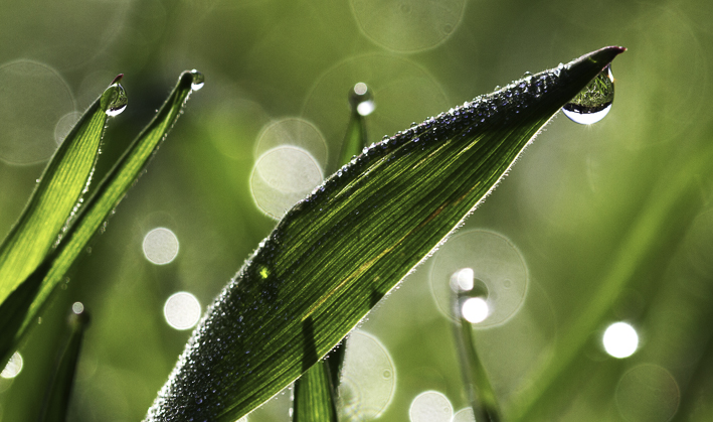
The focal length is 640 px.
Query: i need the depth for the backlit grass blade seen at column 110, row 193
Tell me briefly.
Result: Somewhere near 1.2 inches.
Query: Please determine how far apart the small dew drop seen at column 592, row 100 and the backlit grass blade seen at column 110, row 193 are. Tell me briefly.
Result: Roughly 0.9 inches in a straight line.
